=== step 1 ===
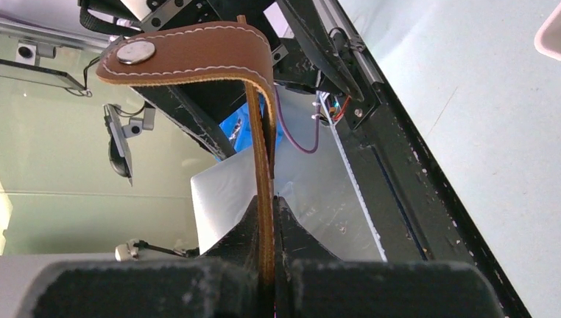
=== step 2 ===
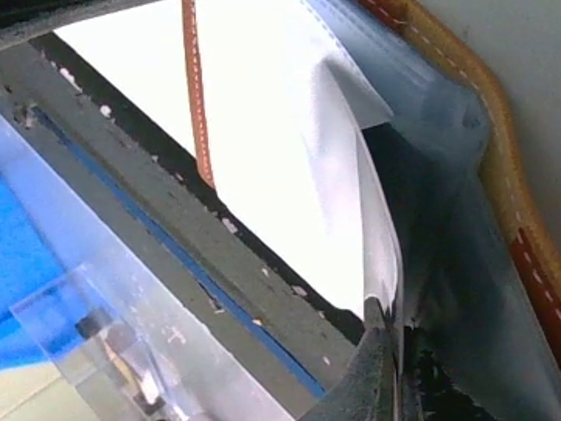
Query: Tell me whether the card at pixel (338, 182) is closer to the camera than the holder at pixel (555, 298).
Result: No
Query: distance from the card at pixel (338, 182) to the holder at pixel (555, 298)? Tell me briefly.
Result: Roughly 5.4 cm.
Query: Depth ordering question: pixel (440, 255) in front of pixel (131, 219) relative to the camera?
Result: Yes
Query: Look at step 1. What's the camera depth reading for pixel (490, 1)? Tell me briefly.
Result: Close to 36.4 cm.
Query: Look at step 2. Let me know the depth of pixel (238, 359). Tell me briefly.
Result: It's 32.4 cm away.
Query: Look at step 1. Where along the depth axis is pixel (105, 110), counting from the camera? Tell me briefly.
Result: About 75.9 cm.
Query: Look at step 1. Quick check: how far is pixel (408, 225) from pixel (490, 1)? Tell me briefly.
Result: 28.3 cm
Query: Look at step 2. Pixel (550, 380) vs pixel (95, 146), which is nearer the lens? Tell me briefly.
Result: pixel (550, 380)
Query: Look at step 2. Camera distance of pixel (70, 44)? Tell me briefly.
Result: It's roughly 27.5 cm from the lens.
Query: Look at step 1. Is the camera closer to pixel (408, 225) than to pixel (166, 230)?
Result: Yes
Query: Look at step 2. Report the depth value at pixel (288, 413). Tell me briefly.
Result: Roughly 31.9 cm from the viewpoint.
